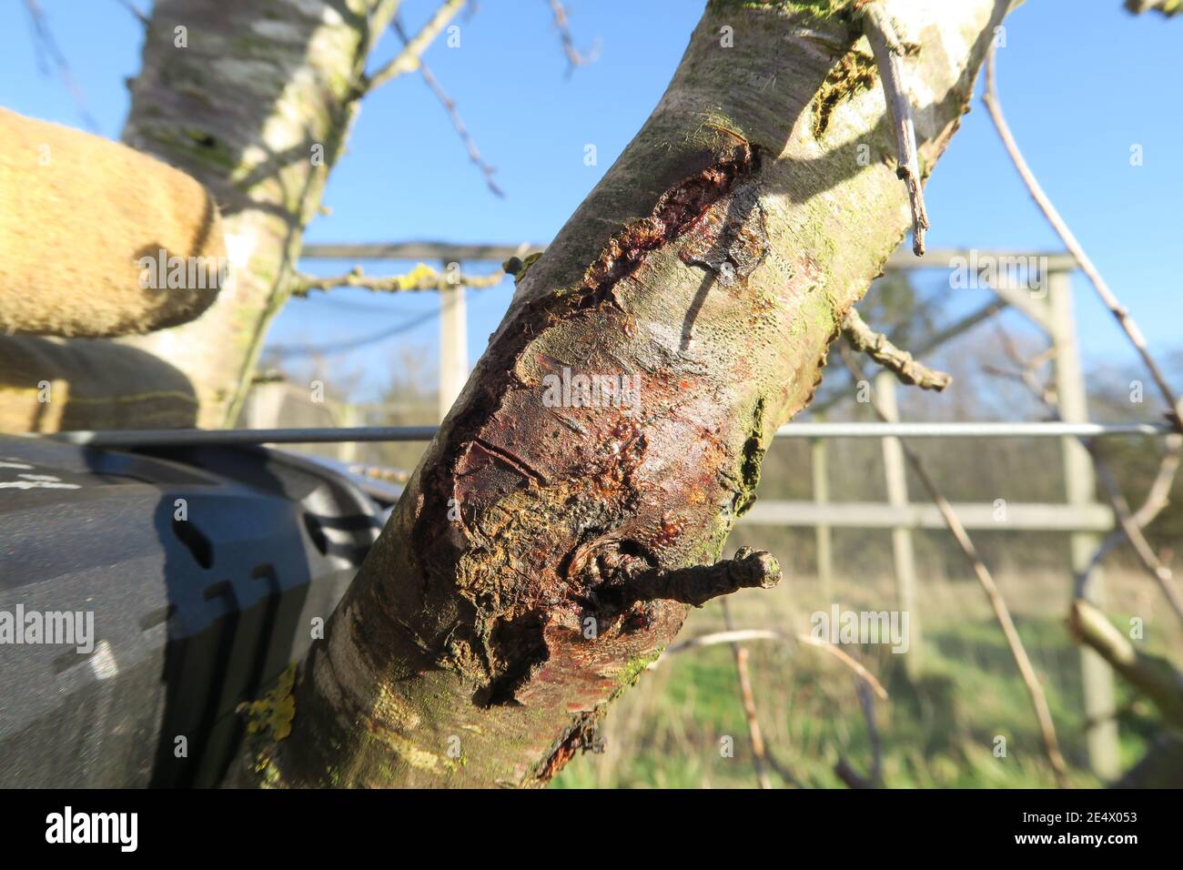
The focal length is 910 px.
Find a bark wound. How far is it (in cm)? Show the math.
Pixel: (591, 476)
Edge pixels: (507, 703), (738, 145)
Size in the image = √((738 − 507)² + (703 − 145)²) = 604 px
Physical size ≈ 16.8 cm
Depth = focal length × physical size ÷ size in the image = 910 × 16.8 ÷ 604 = 25.3 cm
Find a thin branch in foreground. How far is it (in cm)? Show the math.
Pixel: (989, 591)
Edge pixels: (844, 347), (1067, 784)
Size in the image = √((1067 − 844)² + (784 − 347)²) = 491 px
Physical size ≈ 27.1 cm
Depth = focal length × physical size ÷ size in the image = 910 × 27.1 ÷ 491 = 50.2 cm
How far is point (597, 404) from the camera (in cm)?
25.1
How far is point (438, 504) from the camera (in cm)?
25.4
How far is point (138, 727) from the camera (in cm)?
27.0
